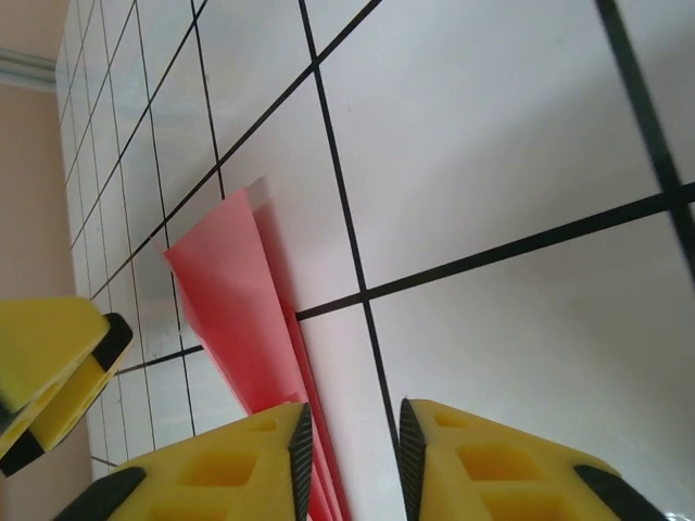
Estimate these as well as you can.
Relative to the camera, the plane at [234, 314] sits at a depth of 0.228 metres.
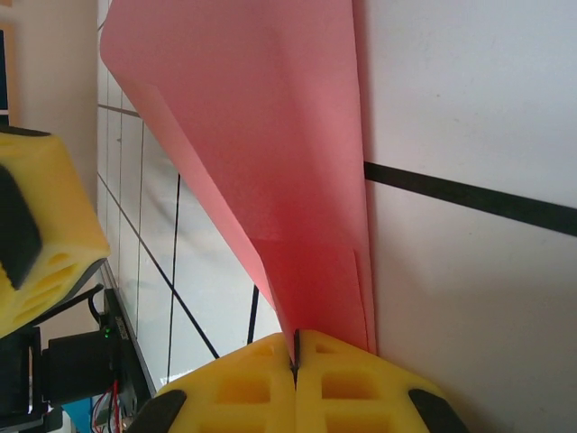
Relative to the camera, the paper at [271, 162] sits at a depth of 0.096 metres.
